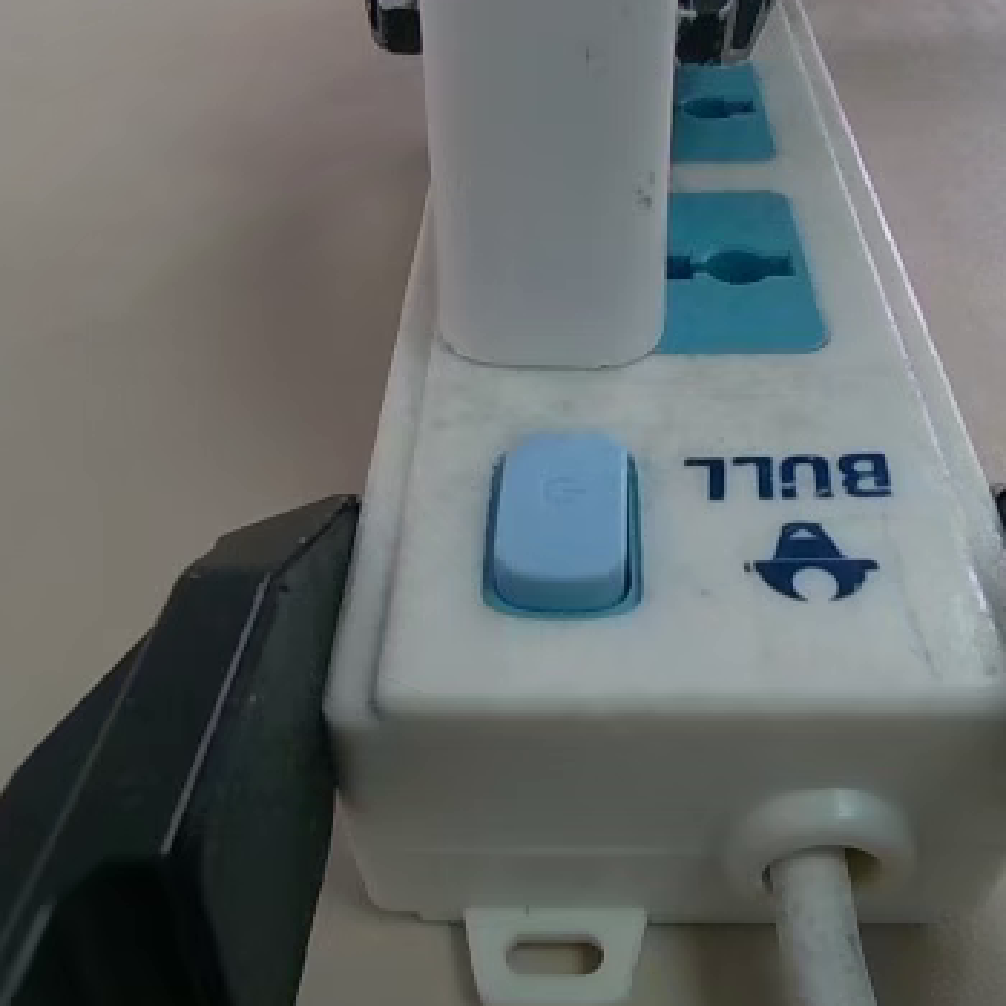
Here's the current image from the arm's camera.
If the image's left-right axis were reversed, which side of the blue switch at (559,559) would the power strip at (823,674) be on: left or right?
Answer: Left.
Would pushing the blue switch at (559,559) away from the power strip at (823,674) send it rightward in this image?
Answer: No.
